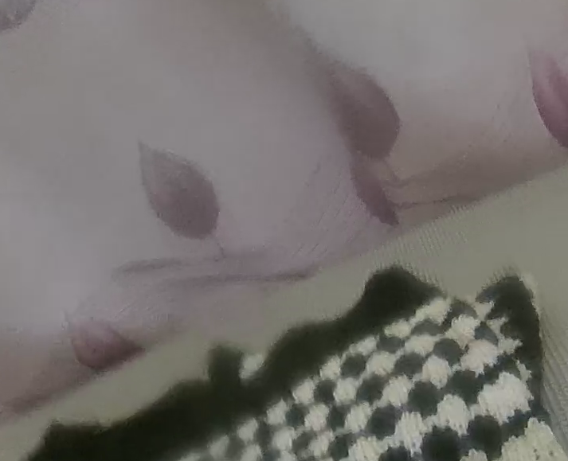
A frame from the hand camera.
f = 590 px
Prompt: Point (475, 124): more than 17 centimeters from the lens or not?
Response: Yes

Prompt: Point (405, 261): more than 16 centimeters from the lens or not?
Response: Yes

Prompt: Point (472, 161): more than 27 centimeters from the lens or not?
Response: Yes

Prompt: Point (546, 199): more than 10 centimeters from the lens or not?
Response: Yes

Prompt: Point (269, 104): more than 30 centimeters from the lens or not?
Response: Yes

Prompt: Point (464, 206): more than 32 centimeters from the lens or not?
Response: Yes

